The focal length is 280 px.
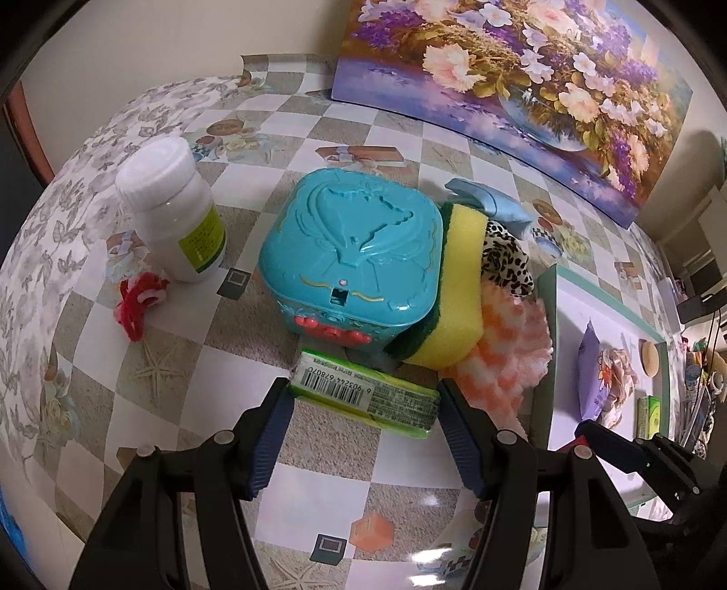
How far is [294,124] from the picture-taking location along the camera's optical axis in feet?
0.918

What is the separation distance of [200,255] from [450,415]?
0.176 meters

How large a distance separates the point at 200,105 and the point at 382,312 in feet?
1.476

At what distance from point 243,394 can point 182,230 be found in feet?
0.363

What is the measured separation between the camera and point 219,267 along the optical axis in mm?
196

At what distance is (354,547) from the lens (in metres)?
0.135

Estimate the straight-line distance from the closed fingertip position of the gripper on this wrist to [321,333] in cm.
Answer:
4.3

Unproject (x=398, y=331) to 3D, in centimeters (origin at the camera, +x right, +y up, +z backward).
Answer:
(1.6, -0.9, -12.6)

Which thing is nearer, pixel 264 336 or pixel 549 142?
pixel 264 336

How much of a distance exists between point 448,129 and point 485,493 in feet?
1.370

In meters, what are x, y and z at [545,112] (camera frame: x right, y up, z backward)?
(0.263, 0.288, -0.259)

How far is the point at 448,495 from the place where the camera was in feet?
0.515

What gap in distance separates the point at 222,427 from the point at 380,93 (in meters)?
0.420

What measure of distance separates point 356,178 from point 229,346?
135mm

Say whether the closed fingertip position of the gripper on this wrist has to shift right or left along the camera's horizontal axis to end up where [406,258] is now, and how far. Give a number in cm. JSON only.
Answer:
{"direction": "right", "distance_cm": 1.9}

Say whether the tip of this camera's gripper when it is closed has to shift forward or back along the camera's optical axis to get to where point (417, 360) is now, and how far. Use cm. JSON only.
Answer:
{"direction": "forward", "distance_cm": 2.0}

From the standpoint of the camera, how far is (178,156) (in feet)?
0.352

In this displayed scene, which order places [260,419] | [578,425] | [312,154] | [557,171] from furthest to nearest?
[557,171], [312,154], [578,425], [260,419]

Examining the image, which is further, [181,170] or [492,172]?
[492,172]

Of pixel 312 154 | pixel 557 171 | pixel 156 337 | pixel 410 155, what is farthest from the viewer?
pixel 557 171

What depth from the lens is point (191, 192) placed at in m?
0.129

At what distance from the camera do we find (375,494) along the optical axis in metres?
0.153

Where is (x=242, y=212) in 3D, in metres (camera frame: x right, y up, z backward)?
(-0.105, 0.087, -0.218)

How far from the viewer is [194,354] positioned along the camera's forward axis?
168 millimetres

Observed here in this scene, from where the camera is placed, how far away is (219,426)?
0.153m

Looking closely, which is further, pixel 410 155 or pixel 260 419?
pixel 410 155

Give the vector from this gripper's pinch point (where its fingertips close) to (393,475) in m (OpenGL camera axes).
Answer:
(0.020, -0.072, -0.028)
